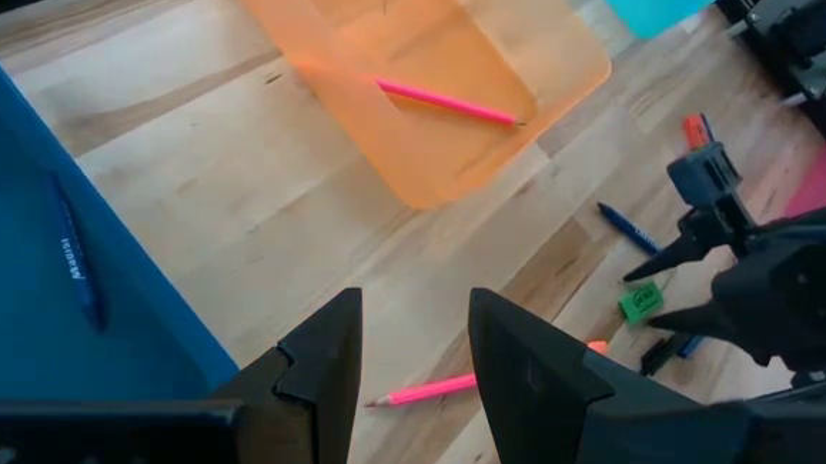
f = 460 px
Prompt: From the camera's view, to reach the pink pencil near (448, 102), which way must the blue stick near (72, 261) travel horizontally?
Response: right

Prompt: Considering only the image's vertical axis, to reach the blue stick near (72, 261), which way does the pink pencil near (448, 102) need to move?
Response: down

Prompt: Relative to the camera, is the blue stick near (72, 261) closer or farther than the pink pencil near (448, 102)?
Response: closer

